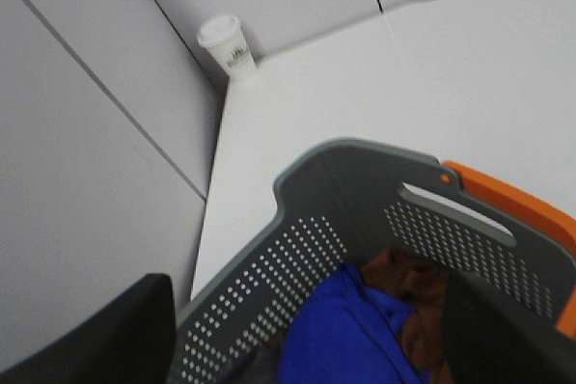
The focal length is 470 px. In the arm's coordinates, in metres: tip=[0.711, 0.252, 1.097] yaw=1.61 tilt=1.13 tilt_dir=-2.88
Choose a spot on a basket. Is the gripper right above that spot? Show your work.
Basket: pixel (354, 197)
Going straight down, the gripper lands: below the image
Offset right in the image: about -0.060 m
Offset up in the image: about 0.247 m
Image right, in the arm's axes = (cos(yaw), sin(yaw)) = (cos(1.61), sin(1.61)) = (-0.039, 0.999)
Image up, in the arm's axes = (-sin(yaw), cos(yaw)) = (-0.999, -0.039)
Move = offset right * image right + offset up * image up = -0.060 * (-0.039, 0.999) + 0.247 * (-0.999, -0.039) = (-0.244, -0.070) m
Goal = tip + move = (0.711, 0.252) + (-0.244, -0.070) = (0.467, 0.182) m
Length of the move = sqrt((-0.244)^2 + (-0.070)^2) = 0.254 m
Lined up (within 0.02 m)? 0.254 >= 0.02, so no
